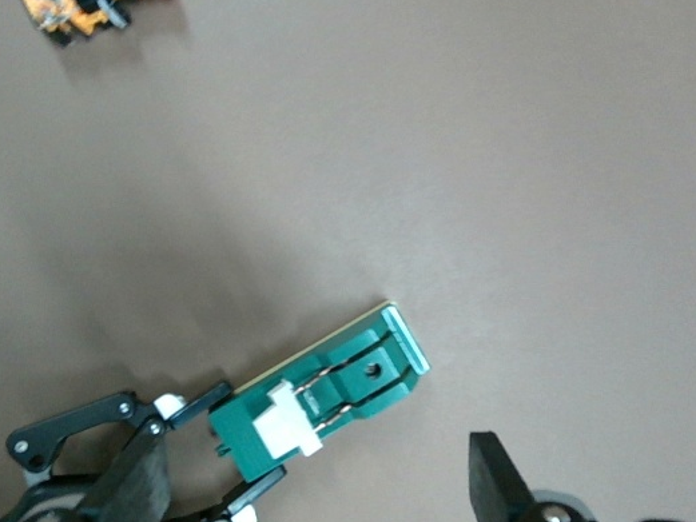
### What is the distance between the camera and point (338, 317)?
approx. 309 mm

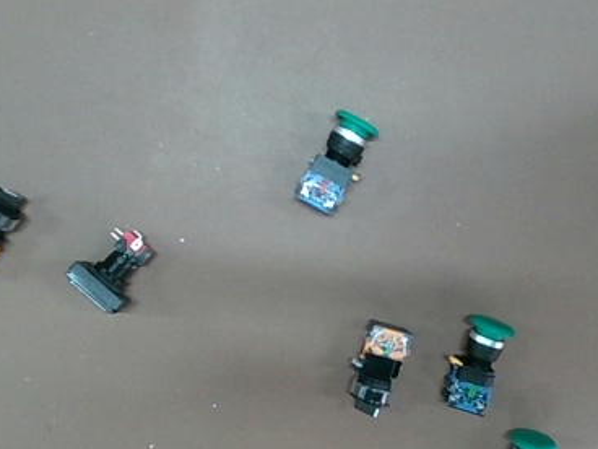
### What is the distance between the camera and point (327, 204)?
approx. 502 mm

